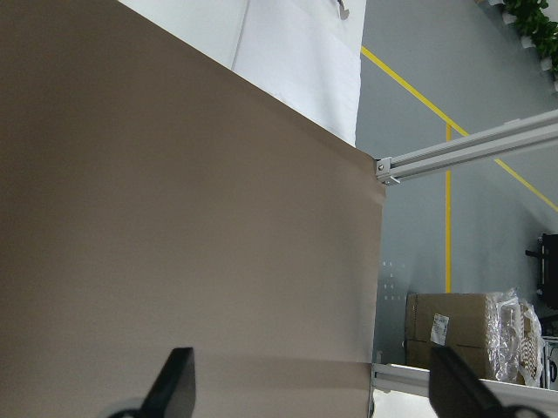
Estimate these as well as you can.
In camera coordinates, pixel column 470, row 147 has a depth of 50.7 cm.
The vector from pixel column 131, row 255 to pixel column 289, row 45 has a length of 40.7 cm.
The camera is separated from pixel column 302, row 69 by 62.1 cm.
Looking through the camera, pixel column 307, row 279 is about 50.1 cm away.
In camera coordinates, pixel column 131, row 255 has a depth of 36.4 cm.
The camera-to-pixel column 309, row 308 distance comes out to 49.7 cm.
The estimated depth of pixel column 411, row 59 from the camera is 216.6 cm.
